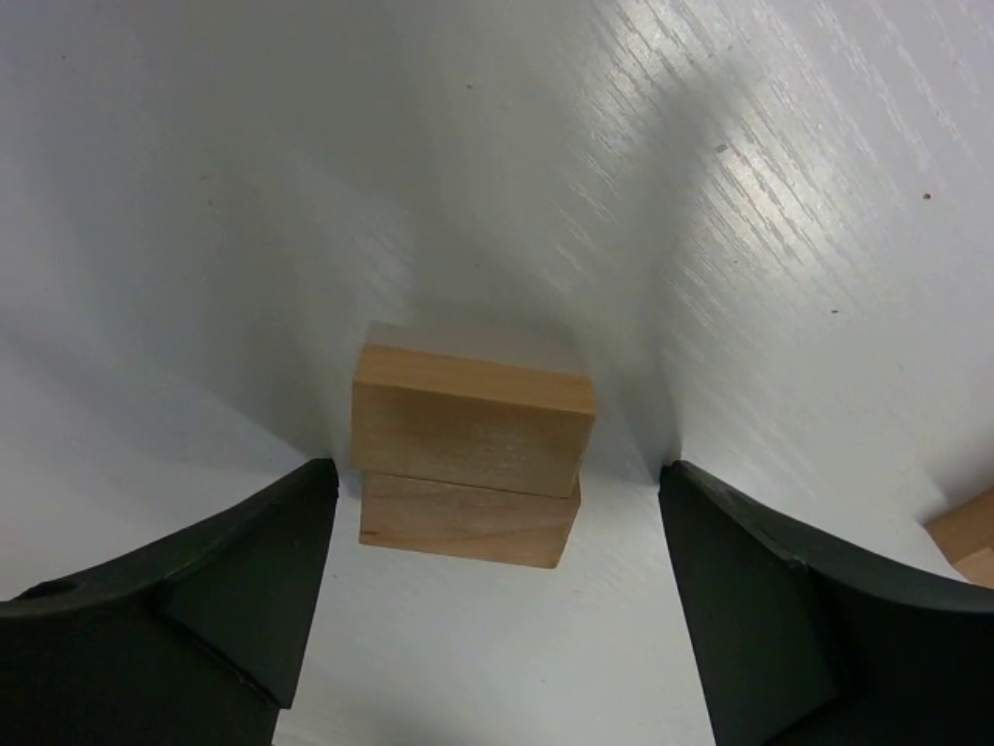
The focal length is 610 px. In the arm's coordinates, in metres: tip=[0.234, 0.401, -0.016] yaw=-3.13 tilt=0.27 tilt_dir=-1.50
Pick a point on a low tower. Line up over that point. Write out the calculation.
Low tower: at (472, 453)
Where the gripper would land: (497, 469)
Gap right in the image: about -0.005 m
Gap up in the image: about 0.014 m
Image right, in the arm's axes = (cos(yaw), sin(yaw)) = (cos(-3.13), sin(-3.13)) = (-1.000, -0.012)
Image up, in the arm's axes = (-sin(yaw), cos(yaw)) = (0.012, -1.000)
Move = gap right * image right + gap up * image up = -0.005 * (-1.000, -0.012) + 0.014 * (0.012, -1.000) = (0.005, -0.014) m
Goal = tip + move = (0.234, 0.401) + (0.005, -0.014) = (0.239, 0.387) m
Distance to move = sqrt(0.005^2 + (-0.014)^2) = 0.015 m
Already lined up (within 0.02 m)? 0.015 < 0.02, so yes
